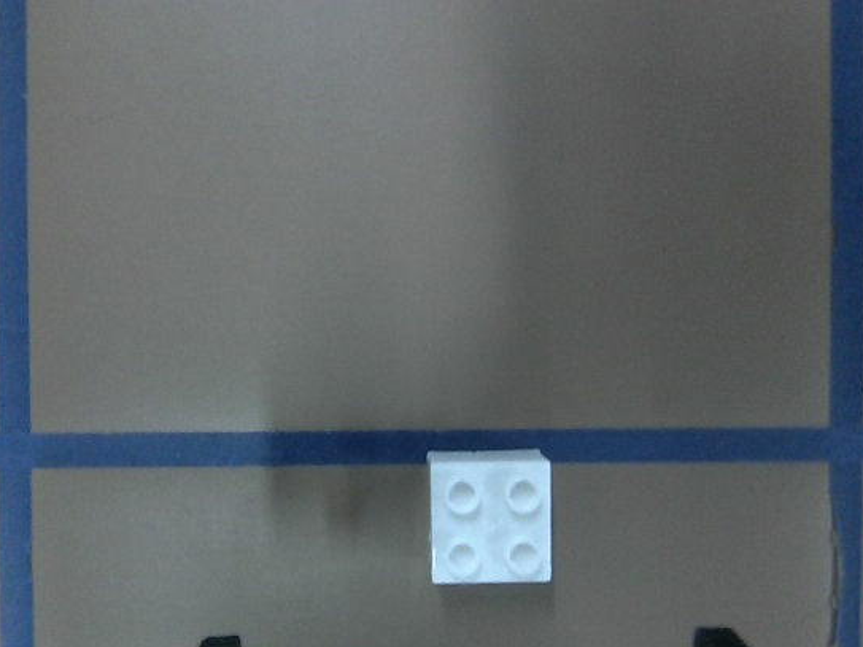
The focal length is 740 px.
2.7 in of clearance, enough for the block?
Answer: Yes
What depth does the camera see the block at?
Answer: ~7.5 in
